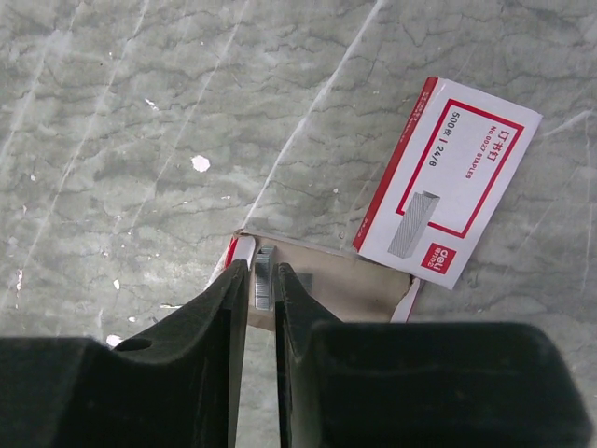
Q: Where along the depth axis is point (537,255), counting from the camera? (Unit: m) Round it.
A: 0.16 m
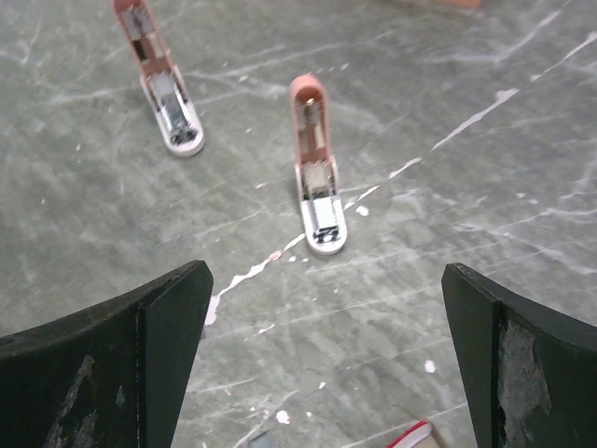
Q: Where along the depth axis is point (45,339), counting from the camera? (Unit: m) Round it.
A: 0.08 m
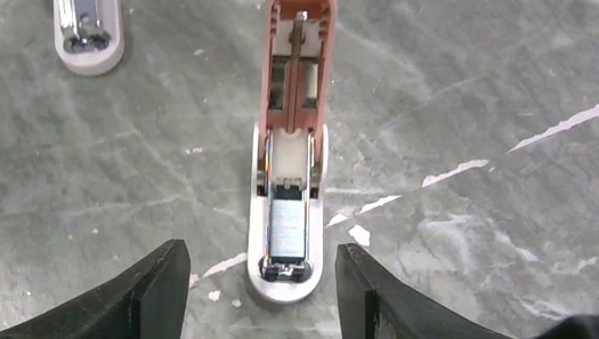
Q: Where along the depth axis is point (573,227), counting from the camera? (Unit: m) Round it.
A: 0.20 m
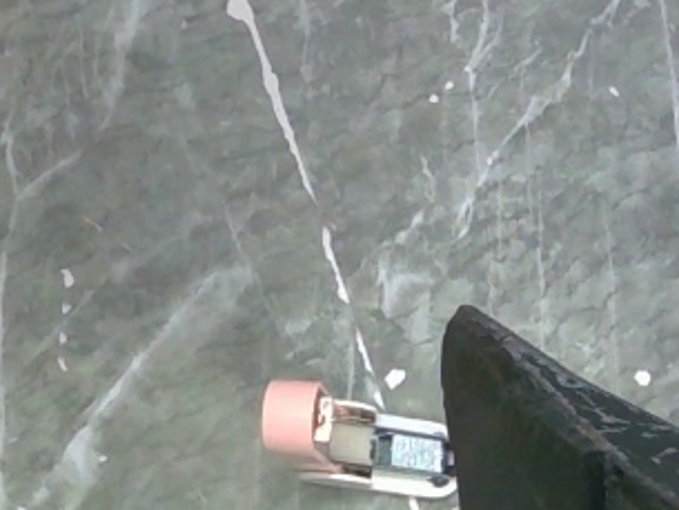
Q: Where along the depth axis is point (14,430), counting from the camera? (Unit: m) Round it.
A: 0.32 m
